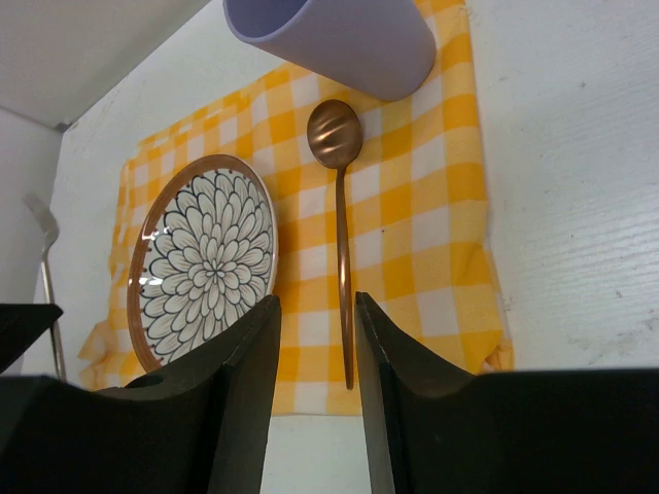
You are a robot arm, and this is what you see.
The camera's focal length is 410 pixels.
1. Is the spoon seen at 335,138 left or right of the gripper, and by how much?
Right by 0.3 in
2. The plate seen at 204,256 - right of the hand or not?
a: No b: Yes
a
3. Is the cloth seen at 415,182 on the gripper's right or left side?
a: right b: left
a
4. How much further along its pointing direction must the tool tip go to reach the level of the plate?
a: 3.5 in b: 1.0 in c: 6.5 in d: 1.9 in
c
